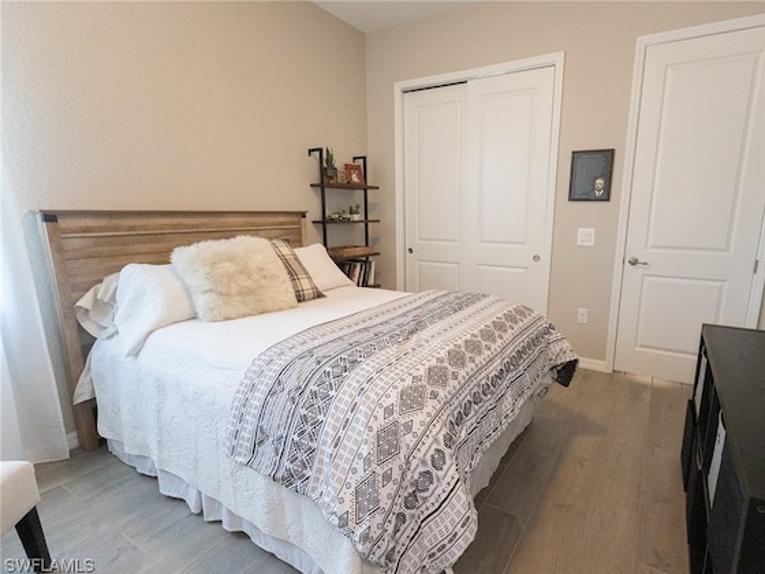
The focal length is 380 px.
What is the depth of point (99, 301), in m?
1.836
